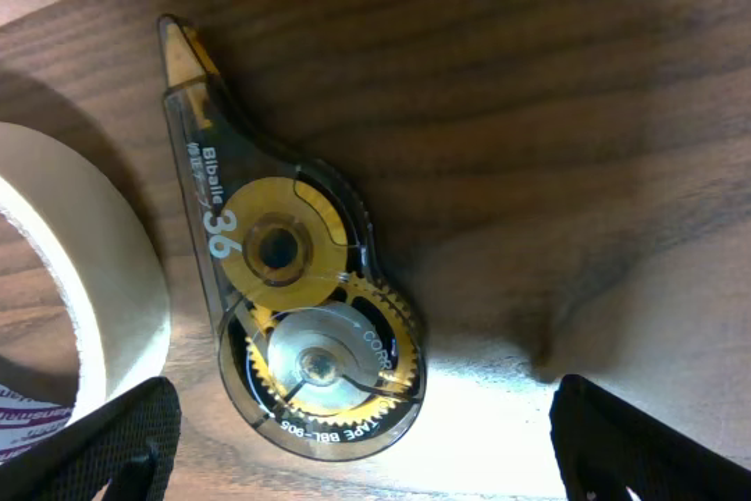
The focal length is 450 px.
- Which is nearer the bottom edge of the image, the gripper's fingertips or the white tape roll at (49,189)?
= the gripper's fingertips
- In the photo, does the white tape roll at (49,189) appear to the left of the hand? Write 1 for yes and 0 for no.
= 1
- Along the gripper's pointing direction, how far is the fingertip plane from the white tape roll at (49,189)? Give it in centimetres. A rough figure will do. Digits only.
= 2
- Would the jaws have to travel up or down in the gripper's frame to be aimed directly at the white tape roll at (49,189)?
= up
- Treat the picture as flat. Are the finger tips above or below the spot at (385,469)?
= above
